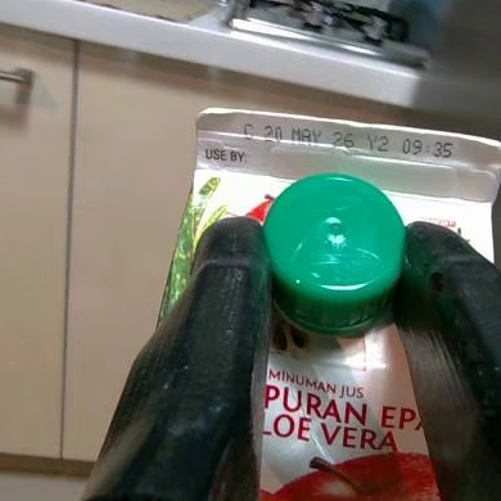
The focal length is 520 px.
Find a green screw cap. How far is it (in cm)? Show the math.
Pixel: (334, 235)
Endpoints: (334, 174), (334, 334)
Span in pixels = 334 − 174 = 160 px
Physical span ≈ 3.1 cm
Distance from the camera = focal length × physical span ÷ span in pixels = 520 × 3.1 ÷ 160 = 10.1 cm
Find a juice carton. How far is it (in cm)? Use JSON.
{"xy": [347, 437], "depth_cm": 10.0}
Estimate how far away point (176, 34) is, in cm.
54.4
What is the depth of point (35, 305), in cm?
68.6
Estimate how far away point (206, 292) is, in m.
0.071
